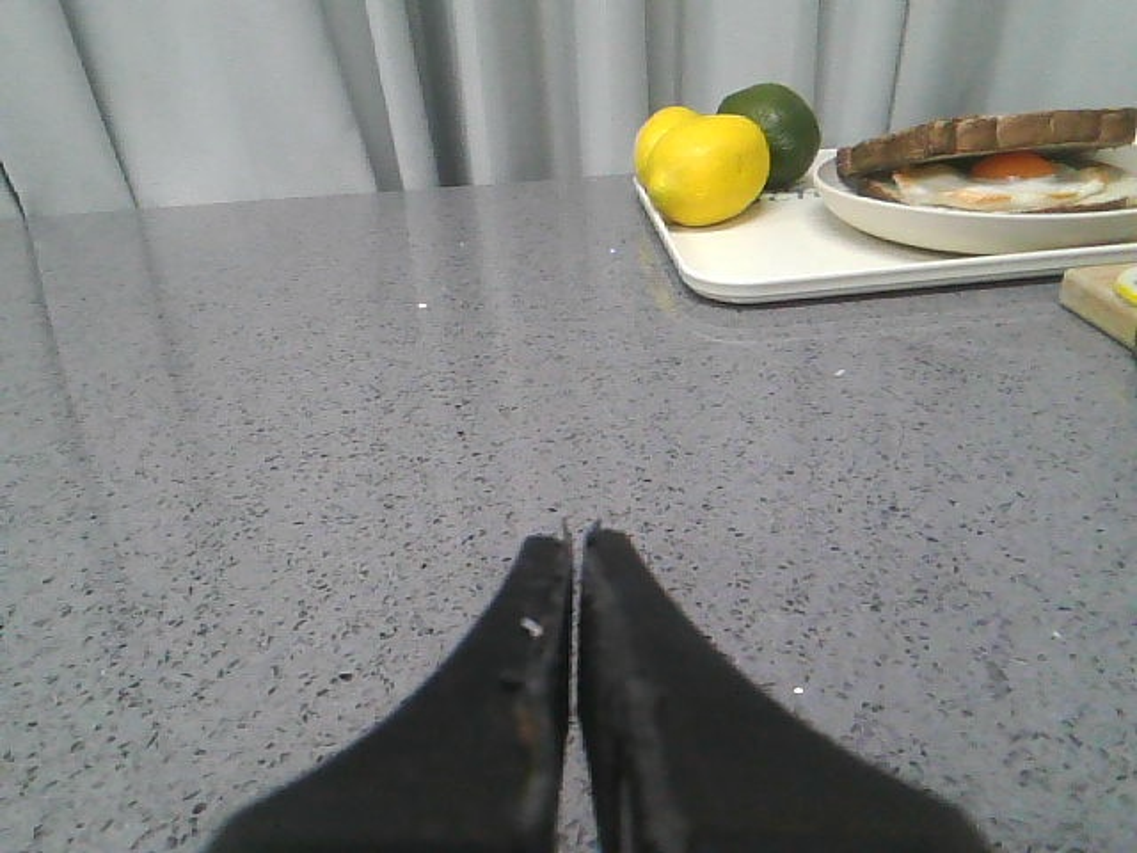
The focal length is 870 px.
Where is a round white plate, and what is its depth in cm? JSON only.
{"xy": [942, 230], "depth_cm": 42.5}
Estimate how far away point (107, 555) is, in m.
0.269
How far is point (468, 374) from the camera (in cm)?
36.8
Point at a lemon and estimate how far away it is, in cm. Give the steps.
Location: (707, 167)
Endpoints: (645, 170), (768, 170)
Size in pixels = 768 - 645 = 123 px
True size ~ 7.3 cm
Depth = focal length * true size / size in pixels = 870 * 7.3 / 123 = 51.6 cm
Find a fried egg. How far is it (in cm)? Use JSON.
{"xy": [1017, 182], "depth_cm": 46.2}
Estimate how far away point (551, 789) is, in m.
0.074
